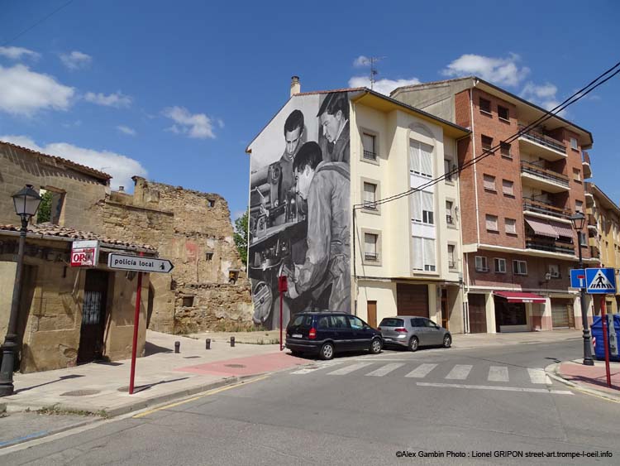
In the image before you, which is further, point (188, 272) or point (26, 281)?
point (188, 272)

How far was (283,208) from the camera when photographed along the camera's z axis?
29359mm

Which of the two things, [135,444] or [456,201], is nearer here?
[135,444]

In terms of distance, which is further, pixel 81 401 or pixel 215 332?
pixel 215 332

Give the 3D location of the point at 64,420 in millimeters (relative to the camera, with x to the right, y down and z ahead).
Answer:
(-3925, 2992, 6965)

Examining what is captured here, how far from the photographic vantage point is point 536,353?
58.9 ft

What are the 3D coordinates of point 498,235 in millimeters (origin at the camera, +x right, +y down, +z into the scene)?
(13335, 175, 30703)

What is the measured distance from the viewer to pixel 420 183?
27.5 m

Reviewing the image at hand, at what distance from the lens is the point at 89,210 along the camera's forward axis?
67.8ft

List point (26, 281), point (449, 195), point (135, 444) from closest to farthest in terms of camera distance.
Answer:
point (135, 444) → point (26, 281) → point (449, 195)

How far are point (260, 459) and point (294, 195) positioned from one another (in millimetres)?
24051

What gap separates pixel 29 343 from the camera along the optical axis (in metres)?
10.7

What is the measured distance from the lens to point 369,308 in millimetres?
24703

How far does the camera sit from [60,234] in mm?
11555

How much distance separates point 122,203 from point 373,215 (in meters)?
13.9

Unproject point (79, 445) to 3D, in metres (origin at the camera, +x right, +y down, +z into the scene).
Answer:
(-3.04, 2.80, 5.73)

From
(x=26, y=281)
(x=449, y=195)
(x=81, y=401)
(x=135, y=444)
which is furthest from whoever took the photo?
(x=449, y=195)

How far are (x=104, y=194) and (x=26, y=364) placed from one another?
39.8 feet

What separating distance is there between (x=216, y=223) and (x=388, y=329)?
1733 centimetres

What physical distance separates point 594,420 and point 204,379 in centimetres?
802

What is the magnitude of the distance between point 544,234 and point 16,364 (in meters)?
34.3

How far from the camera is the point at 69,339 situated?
38.1 ft

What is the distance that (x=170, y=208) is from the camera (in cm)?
3008
